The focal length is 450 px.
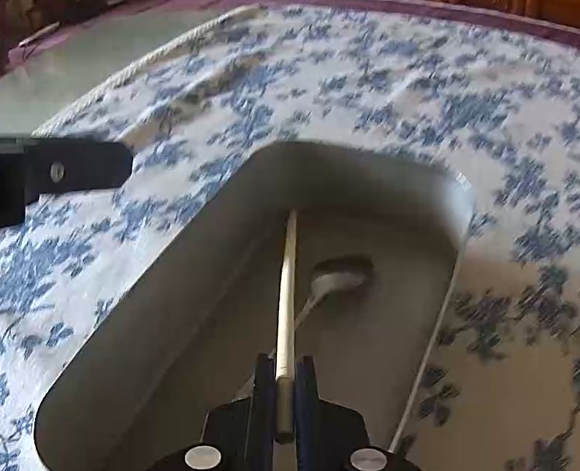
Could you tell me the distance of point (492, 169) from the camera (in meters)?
0.309

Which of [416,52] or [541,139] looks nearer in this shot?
[541,139]

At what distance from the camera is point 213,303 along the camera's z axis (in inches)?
9.39

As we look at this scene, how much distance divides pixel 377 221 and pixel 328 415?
18.0cm

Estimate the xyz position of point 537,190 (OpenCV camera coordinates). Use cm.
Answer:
(17.7, -3.4, 28.7)

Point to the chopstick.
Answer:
[285, 278]

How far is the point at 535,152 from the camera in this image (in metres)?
0.320

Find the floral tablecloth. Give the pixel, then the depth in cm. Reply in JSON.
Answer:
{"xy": [542, 117], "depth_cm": 36.4}

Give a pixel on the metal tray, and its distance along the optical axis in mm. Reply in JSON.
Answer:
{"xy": [139, 321], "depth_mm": 186}

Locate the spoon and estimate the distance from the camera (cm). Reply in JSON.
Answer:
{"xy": [337, 278], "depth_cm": 23.9}

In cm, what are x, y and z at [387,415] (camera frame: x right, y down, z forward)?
(4.3, 7.9, 18.5)

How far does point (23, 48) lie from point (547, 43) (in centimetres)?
155.2

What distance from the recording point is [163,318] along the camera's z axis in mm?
202

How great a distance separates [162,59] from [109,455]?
0.518 m

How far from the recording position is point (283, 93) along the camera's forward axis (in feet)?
1.408

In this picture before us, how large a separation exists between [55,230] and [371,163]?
0.234 metres

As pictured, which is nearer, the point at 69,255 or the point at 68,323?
the point at 68,323

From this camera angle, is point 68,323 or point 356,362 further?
point 68,323

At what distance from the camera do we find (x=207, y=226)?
22.1cm

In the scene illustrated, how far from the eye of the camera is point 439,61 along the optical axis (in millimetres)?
466

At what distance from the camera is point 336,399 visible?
19.4 centimetres
